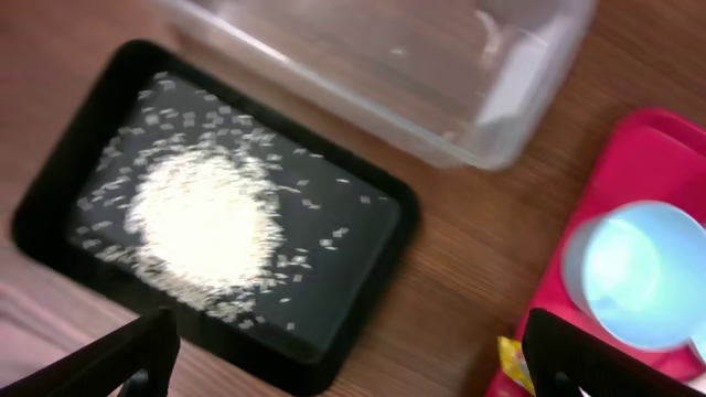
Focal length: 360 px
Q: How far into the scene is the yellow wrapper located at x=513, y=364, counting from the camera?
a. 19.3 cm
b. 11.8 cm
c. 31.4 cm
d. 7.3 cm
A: c
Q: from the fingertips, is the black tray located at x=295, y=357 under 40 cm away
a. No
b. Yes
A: b
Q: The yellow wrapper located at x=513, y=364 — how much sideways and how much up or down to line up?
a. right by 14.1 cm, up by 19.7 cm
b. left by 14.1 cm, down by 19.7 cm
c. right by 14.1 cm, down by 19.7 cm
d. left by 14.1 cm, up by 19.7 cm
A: c
